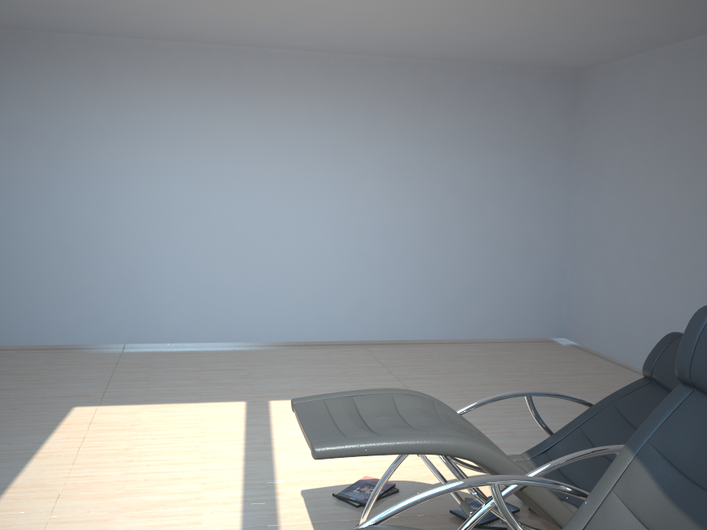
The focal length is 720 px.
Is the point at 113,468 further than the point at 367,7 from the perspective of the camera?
No

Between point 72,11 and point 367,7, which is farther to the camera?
point 72,11

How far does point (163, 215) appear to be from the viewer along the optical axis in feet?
22.8

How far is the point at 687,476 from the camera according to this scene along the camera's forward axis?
7.14 ft

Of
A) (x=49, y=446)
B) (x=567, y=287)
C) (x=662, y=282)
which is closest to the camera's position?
(x=49, y=446)

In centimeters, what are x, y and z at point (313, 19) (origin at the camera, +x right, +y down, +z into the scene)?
(-32, -195, 576)

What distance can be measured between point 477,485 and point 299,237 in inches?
201

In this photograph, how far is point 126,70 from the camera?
6.73 m

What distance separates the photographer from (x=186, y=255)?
703 centimetres

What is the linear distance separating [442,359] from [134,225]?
3.23m

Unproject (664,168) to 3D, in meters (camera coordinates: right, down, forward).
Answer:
(2.73, -0.84, 6.33)

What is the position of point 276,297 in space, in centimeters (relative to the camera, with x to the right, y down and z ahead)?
(-78, 33, 726)

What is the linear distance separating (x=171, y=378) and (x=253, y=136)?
252 centimetres

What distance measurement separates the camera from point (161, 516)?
3.45 metres

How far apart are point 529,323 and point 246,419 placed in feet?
13.1

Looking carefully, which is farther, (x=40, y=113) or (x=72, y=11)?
(x=40, y=113)

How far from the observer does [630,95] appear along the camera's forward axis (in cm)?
684

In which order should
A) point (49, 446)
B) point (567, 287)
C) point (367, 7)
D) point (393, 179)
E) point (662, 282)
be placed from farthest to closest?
point (567, 287) > point (393, 179) > point (662, 282) > point (367, 7) > point (49, 446)

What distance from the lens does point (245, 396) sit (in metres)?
5.49

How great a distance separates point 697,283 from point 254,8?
415 centimetres

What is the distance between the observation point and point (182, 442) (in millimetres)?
4472

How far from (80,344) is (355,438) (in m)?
5.06

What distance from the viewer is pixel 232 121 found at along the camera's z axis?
6990 millimetres
